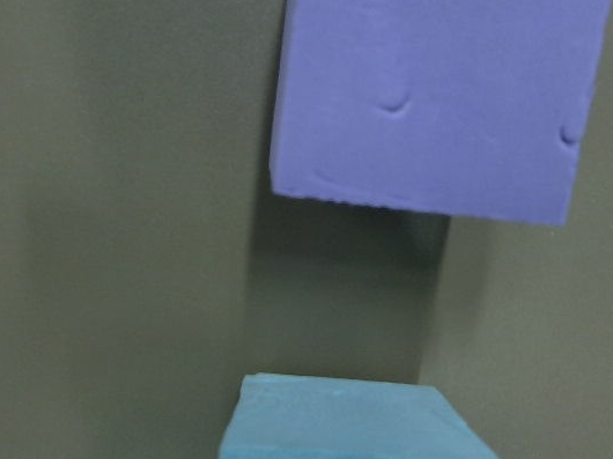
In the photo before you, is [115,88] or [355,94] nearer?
[355,94]

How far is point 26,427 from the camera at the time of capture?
170mm

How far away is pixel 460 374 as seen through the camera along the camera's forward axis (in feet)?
0.596

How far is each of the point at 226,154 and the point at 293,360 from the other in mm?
70

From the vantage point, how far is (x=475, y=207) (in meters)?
0.107

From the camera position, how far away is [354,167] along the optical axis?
0.336 ft

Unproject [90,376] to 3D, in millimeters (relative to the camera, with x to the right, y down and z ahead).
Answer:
(-69, 47, 168)

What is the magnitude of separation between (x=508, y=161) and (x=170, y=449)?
0.140 m

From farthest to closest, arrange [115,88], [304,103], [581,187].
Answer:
[581,187] > [115,88] > [304,103]

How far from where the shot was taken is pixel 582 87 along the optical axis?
0.104 m

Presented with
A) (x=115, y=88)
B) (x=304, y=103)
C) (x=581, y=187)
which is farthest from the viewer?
(x=581, y=187)

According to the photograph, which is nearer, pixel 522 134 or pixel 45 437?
pixel 522 134

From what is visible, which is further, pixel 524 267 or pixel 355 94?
pixel 524 267

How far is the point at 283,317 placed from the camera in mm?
171

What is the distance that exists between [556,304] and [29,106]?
0.577 feet

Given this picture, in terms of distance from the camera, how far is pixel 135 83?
15.2 centimetres

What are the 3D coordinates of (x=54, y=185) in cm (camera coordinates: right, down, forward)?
(-7.4, -1.3, 15.5)

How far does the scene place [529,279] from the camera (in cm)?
17.7

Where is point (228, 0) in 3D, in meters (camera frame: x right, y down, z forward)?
(-0.022, -0.065, 0.149)

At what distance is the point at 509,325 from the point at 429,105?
10.6 centimetres

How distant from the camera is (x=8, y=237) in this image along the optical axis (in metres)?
0.157

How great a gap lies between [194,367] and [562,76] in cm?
13.2
